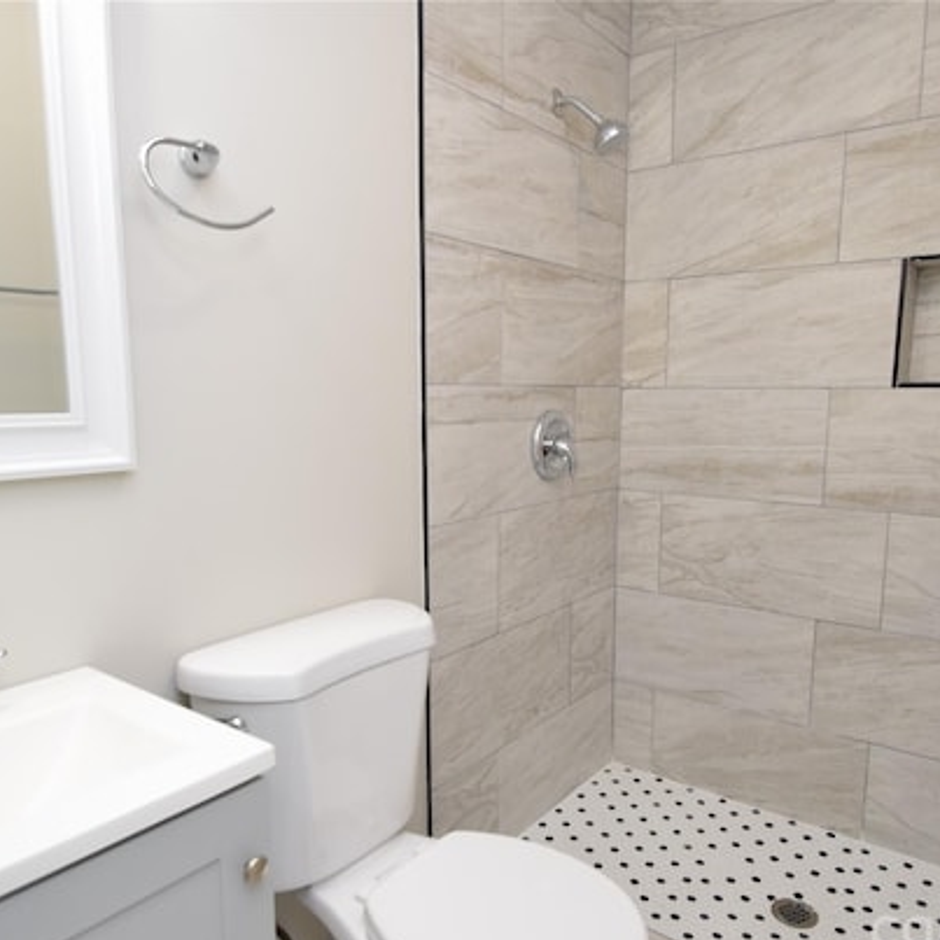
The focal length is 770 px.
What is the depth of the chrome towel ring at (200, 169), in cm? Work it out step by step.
Edges: (153, 138), (242, 231)
True span ≈ 19.9 cm
Span in the image = √((242 - 153)² + (231 - 138)²) = 129 px
Distance from the camera = focal length · true span / span in the image = 770 · 19.9 / 129 = 118.8 cm
